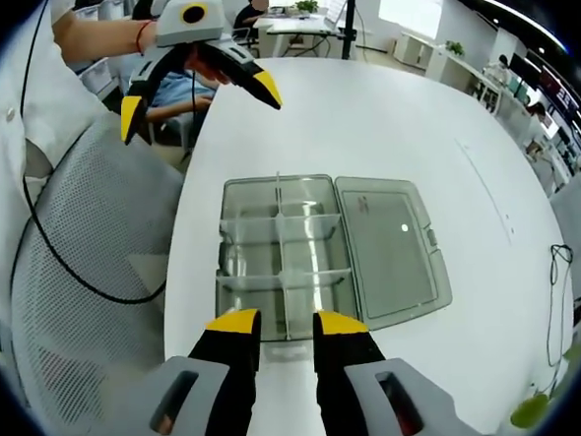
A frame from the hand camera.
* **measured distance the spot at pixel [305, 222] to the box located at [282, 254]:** 1.7 inches.
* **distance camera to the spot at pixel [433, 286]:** 7.0 inches.
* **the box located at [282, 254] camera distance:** 8.3 inches.
